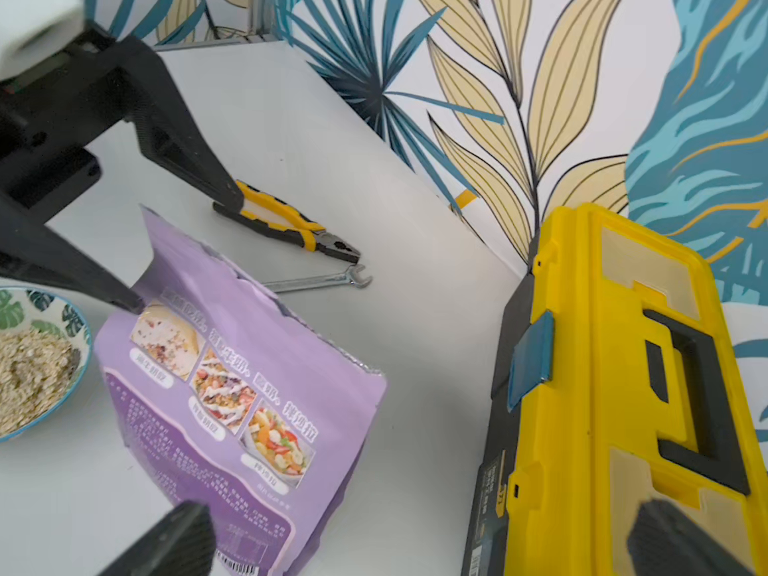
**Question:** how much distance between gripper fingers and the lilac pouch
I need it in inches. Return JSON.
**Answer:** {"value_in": 7.2}

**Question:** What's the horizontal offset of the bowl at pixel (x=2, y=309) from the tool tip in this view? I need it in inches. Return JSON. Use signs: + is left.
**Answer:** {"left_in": 13.1}

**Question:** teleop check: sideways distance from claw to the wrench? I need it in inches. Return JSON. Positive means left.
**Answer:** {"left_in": 3.4}

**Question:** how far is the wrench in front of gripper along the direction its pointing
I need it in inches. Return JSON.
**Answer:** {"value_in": 15.7}

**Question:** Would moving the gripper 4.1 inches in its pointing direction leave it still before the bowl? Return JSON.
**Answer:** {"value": true}

